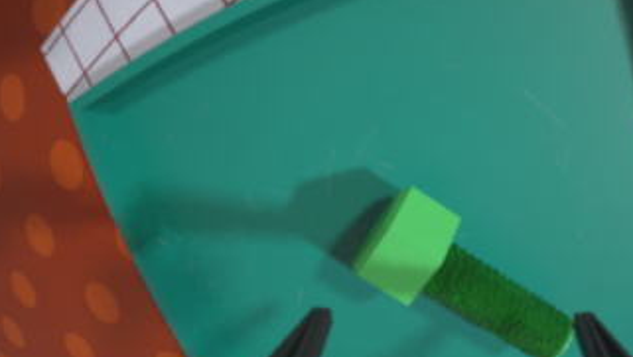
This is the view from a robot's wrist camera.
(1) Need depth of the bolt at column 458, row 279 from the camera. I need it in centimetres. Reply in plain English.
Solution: The camera sees the bolt at column 458, row 279 at a depth of 13 centimetres.
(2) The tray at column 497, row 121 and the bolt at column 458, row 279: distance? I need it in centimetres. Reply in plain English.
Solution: The straight-line distance between the tray at column 497, row 121 and the bolt at column 458, row 279 is 5 centimetres.
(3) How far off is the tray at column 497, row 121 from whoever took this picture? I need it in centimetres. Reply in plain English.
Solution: The tray at column 497, row 121 lies at roughly 14 centimetres from the camera.
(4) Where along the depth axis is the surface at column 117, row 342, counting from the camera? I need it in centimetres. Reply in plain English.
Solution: The surface at column 117, row 342 has a depth from the camera of 23 centimetres.
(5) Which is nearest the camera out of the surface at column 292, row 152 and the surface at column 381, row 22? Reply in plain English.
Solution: Between the surface at column 381, row 22 and the surface at column 292, row 152, the nearer to the camera turns out to be the surface at column 381, row 22.
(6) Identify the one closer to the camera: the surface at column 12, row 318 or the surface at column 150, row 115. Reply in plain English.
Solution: Weighing the surface at column 12, row 318 against the surface at column 150, row 115 for camera distance, the nearer is the surface at column 150, row 115.
